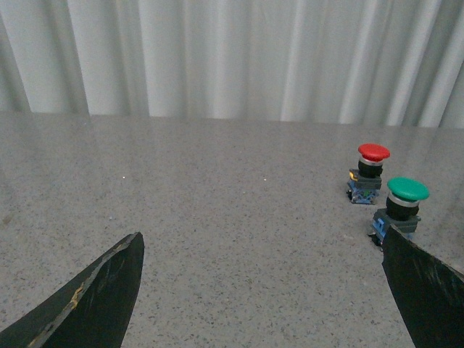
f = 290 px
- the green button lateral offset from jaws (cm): right by 16
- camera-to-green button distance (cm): 28
